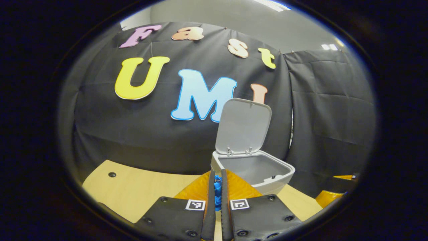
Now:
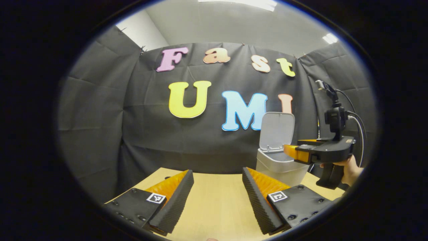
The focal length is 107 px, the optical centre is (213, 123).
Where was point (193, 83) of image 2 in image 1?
[148, 58]
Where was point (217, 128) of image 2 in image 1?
[165, 114]
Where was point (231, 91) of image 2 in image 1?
[191, 70]
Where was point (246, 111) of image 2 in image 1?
[207, 96]
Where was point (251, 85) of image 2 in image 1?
[220, 68]
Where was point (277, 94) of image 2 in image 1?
[249, 83]
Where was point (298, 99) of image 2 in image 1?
[274, 94]
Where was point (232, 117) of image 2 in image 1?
[187, 103]
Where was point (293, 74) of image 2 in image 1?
[274, 66]
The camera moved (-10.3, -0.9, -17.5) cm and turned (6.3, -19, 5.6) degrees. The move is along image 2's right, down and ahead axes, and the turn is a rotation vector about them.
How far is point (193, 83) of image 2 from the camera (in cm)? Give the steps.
Match in image 1: (148, 58)
Lens distortion: too large to triangulate
Depth by eye ≈ 81.3 cm
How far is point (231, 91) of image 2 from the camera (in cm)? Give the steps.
Match in image 1: (191, 70)
Lens distortion: too large to triangulate
Depth by eye ≈ 79.8 cm
